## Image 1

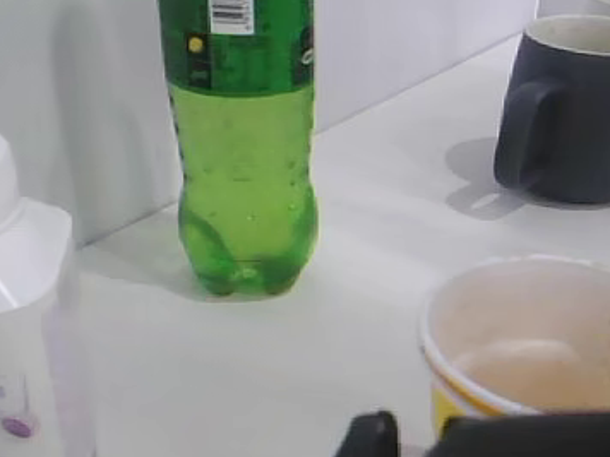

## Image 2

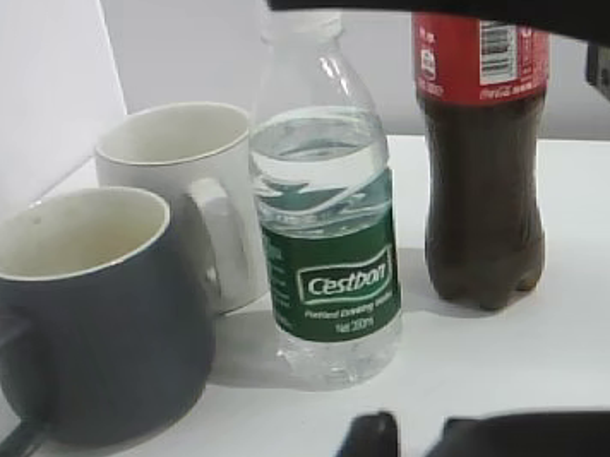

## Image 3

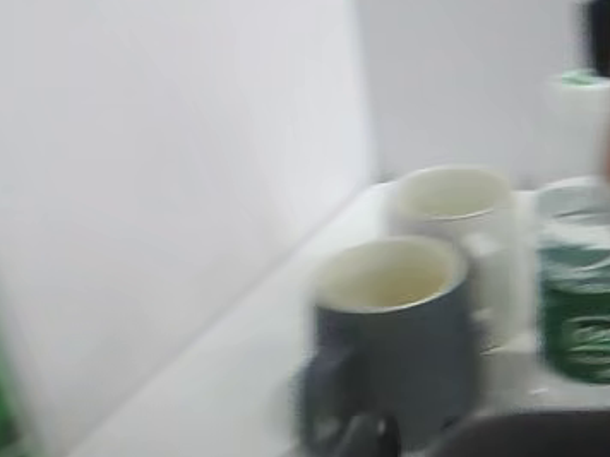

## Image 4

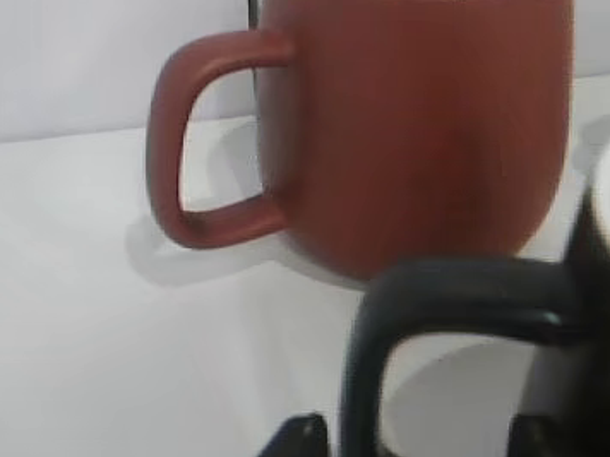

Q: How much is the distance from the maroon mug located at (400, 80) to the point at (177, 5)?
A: around 131 mm
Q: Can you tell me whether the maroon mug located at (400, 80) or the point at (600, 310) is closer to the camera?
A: the point at (600, 310)
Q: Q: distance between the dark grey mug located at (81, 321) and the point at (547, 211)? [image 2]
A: around 294 mm
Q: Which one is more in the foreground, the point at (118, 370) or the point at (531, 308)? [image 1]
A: the point at (531, 308)
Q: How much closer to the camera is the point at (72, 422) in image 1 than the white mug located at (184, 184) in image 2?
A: 184 mm
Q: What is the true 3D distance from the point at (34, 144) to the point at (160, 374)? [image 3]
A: around 161 mm
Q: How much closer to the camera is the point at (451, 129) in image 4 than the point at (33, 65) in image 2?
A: 408 mm
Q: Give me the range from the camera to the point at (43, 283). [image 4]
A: around 238 mm
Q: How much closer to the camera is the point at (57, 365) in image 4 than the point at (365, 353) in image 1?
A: 123 mm
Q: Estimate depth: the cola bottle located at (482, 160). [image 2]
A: around 387 mm
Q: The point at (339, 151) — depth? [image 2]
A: around 335 mm
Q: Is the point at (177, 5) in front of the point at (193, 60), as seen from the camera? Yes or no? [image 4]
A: no
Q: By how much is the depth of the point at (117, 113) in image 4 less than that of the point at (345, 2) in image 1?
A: 227 mm
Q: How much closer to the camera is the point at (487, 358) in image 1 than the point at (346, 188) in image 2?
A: 103 mm
